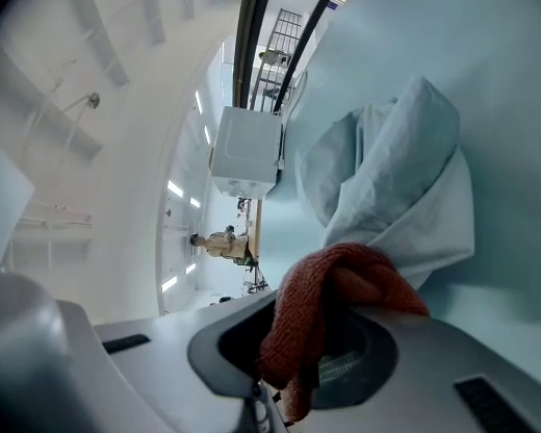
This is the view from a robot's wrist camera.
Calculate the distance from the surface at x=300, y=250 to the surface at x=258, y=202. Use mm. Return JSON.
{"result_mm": 1236}

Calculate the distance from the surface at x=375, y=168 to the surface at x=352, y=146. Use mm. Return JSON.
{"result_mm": 33}

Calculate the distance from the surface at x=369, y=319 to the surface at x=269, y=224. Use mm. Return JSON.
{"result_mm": 679}

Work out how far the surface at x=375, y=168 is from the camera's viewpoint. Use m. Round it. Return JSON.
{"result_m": 0.06}

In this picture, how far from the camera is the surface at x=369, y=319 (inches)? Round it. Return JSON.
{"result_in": 2}

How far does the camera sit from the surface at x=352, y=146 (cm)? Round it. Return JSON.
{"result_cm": 9}

